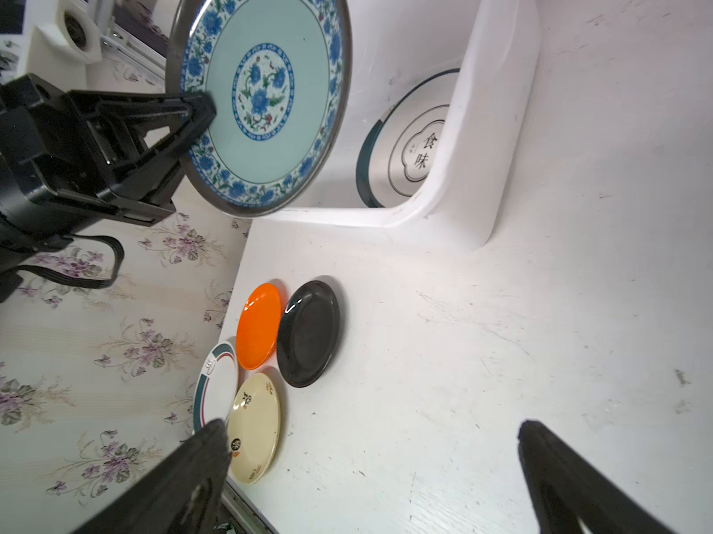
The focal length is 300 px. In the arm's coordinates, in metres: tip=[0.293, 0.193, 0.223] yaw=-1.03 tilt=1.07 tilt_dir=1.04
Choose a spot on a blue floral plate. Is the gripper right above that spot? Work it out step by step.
Blue floral plate: at (262, 52)
Spot straight below the gripper: (545, 420)
Gap right in the image ~ -0.073 m
Gap up in the image ~ 0.216 m
Image right, in the arm's axes = (cos(yaw), sin(yaw)) = (cos(-1.03), sin(-1.03)) = (0.515, -0.857)
Image up, in the arm's axes = (-sin(yaw), cos(yaw)) = (0.857, 0.515)
Move = gap right * image right + gap up * image up = -0.073 * (0.515, -0.857) + 0.216 * (0.857, 0.515) = (0.148, 0.174) m
Target = tip + move = (0.293, 0.193) + (0.148, 0.174) = (0.441, 0.367) m
Distance to move = sqrt(0.148**2 + 0.174**2) = 0.228 m
Lined up (within 0.02 m)? 0.228 >= 0.02, so no
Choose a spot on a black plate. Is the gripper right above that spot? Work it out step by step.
Black plate: at (309, 325)
Spot straight below the gripper: (545, 420)
Gap right in the image ~ -0.309 m
Gap up in the image ~ 0.117 m
Image right, in the arm's axes = (cos(yaw), sin(yaw)) = (cos(-1.03), sin(-1.03)) = (0.515, -0.857)
Image up, in the arm's axes = (-sin(yaw), cos(yaw)) = (0.857, 0.515)
Move = gap right * image right + gap up * image up = -0.309 * (0.515, -0.857) + 0.117 * (0.857, 0.515) = (-0.059, 0.325) m
Target = tip + move = (0.293, 0.193) + (-0.059, 0.325) = (0.234, 0.518) m
Distance to move = sqrt((-0.059)**2 + 0.325**2) = 0.330 m
Lined up (within 0.02 m)? 0.330 >= 0.02, so no
